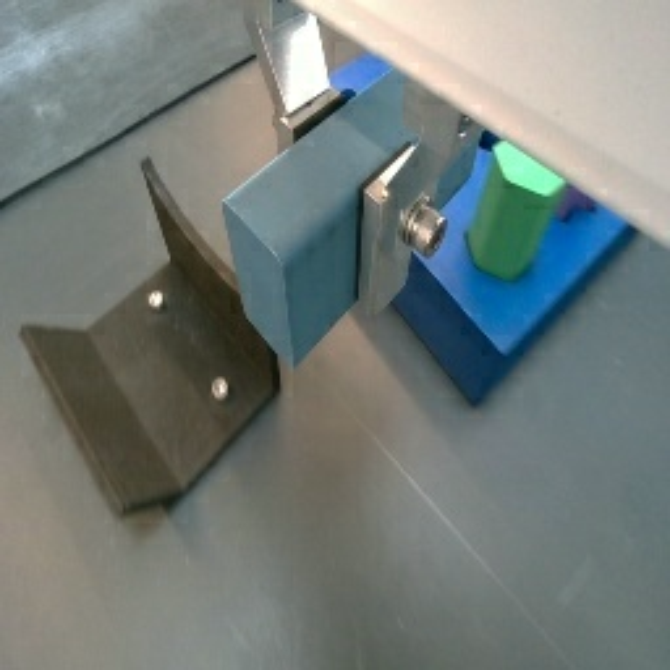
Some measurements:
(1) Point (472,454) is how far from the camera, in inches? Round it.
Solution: Depth: 10 in.
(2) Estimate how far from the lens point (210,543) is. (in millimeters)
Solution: The depth is 230 mm.
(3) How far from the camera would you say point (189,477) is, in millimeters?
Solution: The depth is 239 mm.
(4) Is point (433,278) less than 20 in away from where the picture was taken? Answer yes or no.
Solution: yes
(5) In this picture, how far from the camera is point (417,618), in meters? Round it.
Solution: 0.21 m or so.
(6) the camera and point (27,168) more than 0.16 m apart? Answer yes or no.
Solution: yes
